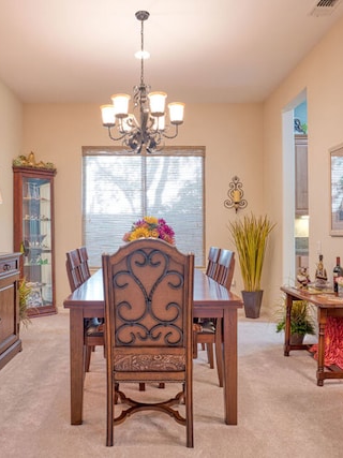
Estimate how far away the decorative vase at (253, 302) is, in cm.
536.3
